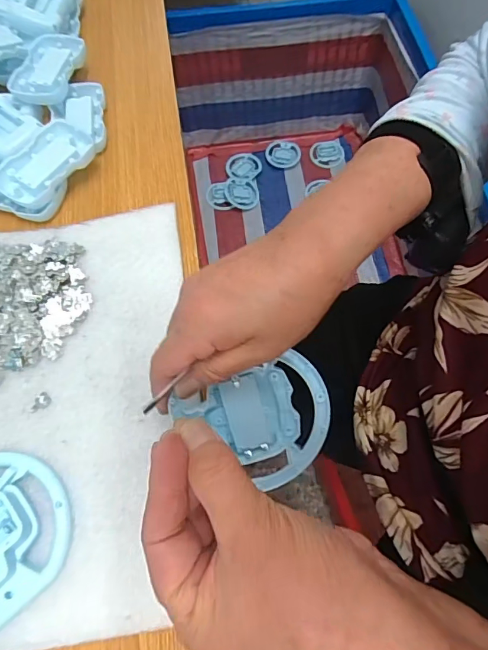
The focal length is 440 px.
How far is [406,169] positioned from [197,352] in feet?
0.574

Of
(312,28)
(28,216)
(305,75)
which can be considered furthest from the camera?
(305,75)

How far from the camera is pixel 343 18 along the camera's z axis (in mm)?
1013

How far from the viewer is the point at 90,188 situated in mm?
418

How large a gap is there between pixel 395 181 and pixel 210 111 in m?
1.151

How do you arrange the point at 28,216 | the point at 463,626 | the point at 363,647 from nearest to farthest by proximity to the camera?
the point at 363,647 → the point at 463,626 → the point at 28,216

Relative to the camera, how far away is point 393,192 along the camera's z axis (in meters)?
0.263

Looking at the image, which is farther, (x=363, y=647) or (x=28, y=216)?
(x=28, y=216)

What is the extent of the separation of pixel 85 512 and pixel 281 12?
1.111 meters

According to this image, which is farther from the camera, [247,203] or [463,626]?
[247,203]

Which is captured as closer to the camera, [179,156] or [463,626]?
[463,626]

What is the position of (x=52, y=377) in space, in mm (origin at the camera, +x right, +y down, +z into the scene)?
(-141, 36, 340)

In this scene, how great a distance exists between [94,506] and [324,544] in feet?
0.574

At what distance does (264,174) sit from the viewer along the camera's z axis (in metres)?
1.325

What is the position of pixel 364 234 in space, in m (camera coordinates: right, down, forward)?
(0.072, -0.055, 0.252)

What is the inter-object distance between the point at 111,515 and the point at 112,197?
0.270 m

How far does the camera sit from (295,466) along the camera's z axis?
30.6cm

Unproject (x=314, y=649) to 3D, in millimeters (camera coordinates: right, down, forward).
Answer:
(28, 123, 177)

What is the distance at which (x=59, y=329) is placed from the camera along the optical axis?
0.351 m

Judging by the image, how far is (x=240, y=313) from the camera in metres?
0.237

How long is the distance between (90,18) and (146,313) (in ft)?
1.384

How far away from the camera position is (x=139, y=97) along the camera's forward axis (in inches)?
18.33

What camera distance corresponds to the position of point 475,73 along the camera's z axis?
0.294m
